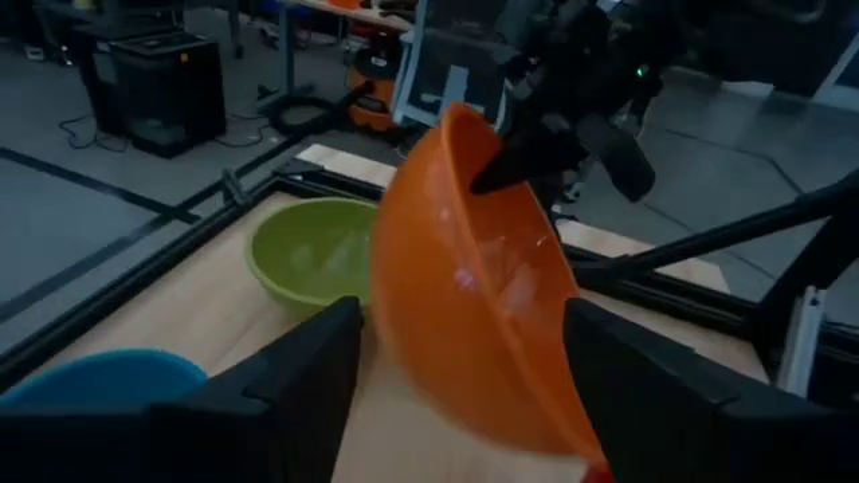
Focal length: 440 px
gripper needs to avoid the blue bowl near 124,380 — move left or right? right
Moving the green bowl near 309,243 so it sits at the blue bowl near 124,380: farther from the camera, or closer to the camera? closer
Holding the gripper in place, does the orange bowl near 490,381 have to shift left to align with it horizontally? Return a boolean. true
In this photo, with respect to the green bowl near 309,243, does the orange bowl near 490,381 appear left or right? right
Relative to the photo, should the blue bowl near 124,380 be pushed down or up so it arrives at the green bowl near 309,243? up
